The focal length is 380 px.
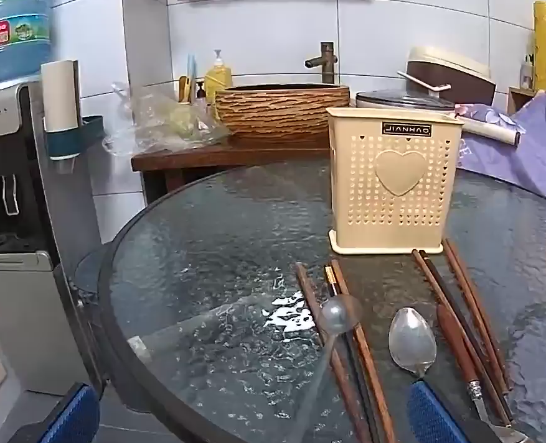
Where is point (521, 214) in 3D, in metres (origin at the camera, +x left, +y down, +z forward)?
(-0.413, -0.025, 0.541)

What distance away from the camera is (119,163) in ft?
3.327

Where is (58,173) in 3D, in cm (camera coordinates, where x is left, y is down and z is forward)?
(51.0, -13.1, 81.4)

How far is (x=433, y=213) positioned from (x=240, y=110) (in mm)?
680

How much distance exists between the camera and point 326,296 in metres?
0.348

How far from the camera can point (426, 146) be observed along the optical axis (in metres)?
0.368

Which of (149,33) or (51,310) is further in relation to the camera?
(149,33)

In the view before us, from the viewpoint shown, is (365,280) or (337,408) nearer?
(337,408)

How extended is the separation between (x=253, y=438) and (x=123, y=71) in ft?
3.192

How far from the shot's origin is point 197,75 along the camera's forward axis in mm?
1289

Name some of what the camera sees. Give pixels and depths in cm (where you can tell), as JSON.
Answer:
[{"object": "water dispenser", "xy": [7, 178]}, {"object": "round glass table", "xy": [194, 253]}, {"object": "glass-handled spoon", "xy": [334, 318]}, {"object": "basin", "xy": [281, 107], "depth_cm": 92.1}, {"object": "metal spoon", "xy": [412, 343], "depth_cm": 25.7}, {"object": "cream perforated utensil holder", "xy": [393, 181], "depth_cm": 38.6}]

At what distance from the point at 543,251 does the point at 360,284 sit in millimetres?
288

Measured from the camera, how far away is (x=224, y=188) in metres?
0.662

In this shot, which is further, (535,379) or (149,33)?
(149,33)

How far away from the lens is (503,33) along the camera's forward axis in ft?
3.822

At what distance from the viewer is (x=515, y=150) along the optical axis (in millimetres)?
816

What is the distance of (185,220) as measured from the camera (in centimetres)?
53.4

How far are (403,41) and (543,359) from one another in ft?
4.156
